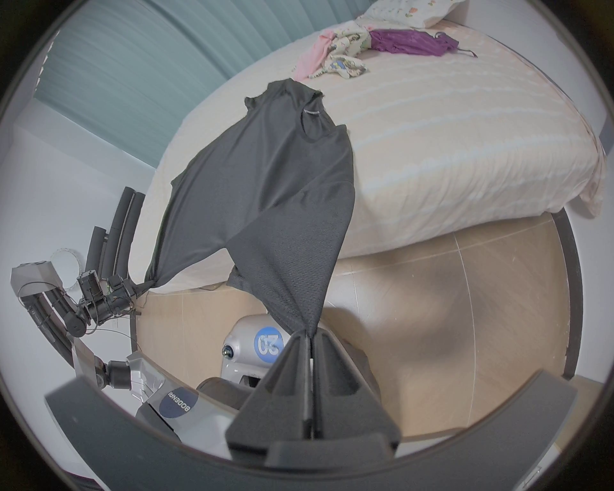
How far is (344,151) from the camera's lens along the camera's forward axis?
0.222 m

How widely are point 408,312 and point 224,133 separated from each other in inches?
32.91

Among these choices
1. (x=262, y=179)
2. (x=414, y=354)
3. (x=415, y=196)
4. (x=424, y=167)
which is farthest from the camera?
(x=414, y=354)

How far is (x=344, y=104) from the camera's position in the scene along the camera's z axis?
0.881 feet

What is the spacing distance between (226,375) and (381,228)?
560mm

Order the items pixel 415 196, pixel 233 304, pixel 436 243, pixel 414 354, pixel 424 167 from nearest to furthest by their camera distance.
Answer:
pixel 424 167 → pixel 415 196 → pixel 414 354 → pixel 436 243 → pixel 233 304

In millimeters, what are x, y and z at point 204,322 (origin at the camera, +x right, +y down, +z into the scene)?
(-627, 472, 866)

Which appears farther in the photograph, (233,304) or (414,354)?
(233,304)

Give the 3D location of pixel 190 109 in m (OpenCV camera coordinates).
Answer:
(-1.265, -1.477, 1.241)

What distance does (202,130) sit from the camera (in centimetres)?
59.8

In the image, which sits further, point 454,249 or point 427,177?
point 454,249

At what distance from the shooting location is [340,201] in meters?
0.175

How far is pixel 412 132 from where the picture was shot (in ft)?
0.640

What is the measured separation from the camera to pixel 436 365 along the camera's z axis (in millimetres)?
379

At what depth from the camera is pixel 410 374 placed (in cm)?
40.7

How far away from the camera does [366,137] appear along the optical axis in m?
0.226

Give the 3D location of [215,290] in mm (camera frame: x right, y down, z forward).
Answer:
(-535, 263, 882)

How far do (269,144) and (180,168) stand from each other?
534 mm

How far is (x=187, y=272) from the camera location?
45.4 centimetres

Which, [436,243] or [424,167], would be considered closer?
[424,167]

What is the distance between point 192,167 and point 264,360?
62.1 centimetres

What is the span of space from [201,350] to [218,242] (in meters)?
0.994

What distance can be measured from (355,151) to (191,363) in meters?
1.434
